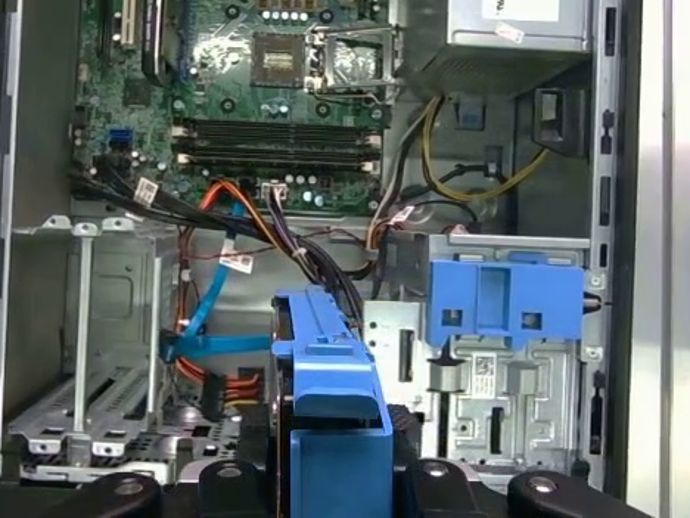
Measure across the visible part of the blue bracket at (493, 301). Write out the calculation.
Real size: about 8.1 cm
Edges: (429, 301), (581, 301)
Size in pixels = 581 - 429 = 152 px
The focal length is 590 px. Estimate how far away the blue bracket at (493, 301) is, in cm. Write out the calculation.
Distance from the camera = focal length * real size / size in pixels = 590 * 8.1 / 152 = 31.4 cm
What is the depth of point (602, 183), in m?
0.31
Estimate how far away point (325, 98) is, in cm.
45.9
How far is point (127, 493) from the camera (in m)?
0.10
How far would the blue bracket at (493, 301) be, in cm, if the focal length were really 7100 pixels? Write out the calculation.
Distance from the camera = focal length * real size / size in pixels = 7100 * 8.1 / 152 = 378.4 cm
